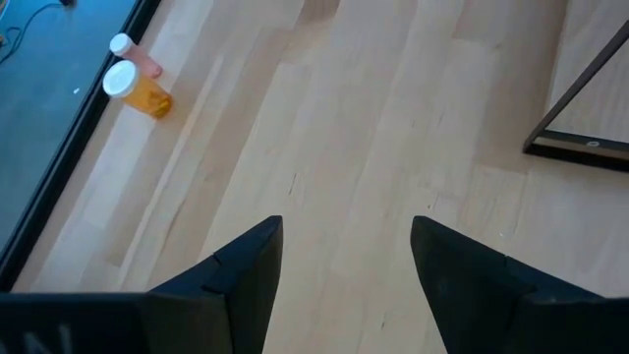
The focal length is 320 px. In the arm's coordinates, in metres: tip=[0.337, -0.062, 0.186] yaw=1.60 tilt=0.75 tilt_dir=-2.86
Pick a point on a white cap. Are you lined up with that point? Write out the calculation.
White cap: at (123, 73)
Where the gripper would land if it went straight down: (378, 277)
Gap right in the image ≈ -0.267 m
Gap up in the image ≈ 0.224 m
Image right, in the arm's axes = (cos(yaw), sin(yaw)) = (cos(1.60), sin(1.60)) = (-0.029, 1.000)
Image up, in the arm's axes = (-sin(yaw), cos(yaw)) = (-1.000, -0.029)
Move = gap right × image right + gap up × image up = -0.267 × (-0.029, 1.000) + 0.224 × (-1.000, -0.029) = (-0.216, -0.273) m
New position = tip + move = (0.337, -0.062) + (-0.216, -0.273) = (0.121, -0.335) m
Distance to move = √((-0.216)² + (-0.273)²) = 0.348 m
Lined up (within 0.02 m)? 0.348 ≥ 0.02, so no
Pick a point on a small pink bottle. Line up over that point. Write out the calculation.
Small pink bottle: at (123, 47)
Where the gripper would land if it went straight down: (378, 277)
Gap right in the image ≈ -0.280 m
Gap up in the image ≈ 0.266 m
Image right, in the arm's axes = (cos(yaw), sin(yaw)) = (cos(1.60), sin(1.60)) = (-0.029, 1.000)
Image up, in the arm's axes = (-sin(yaw), cos(yaw)) = (-1.000, -0.029)
Move = gap right × image right + gap up × image up = -0.280 × (-0.029, 1.000) + 0.266 × (-1.000, -0.029) = (-0.258, -0.288) m
New position = tip + move = (0.337, -0.062) + (-0.258, -0.288) = (0.079, -0.350) m
Distance to move = √((-0.258)² + (-0.288)²) = 0.387 m
Lined up to begin with (within 0.02 m)? 0.387 ≥ 0.02, so no
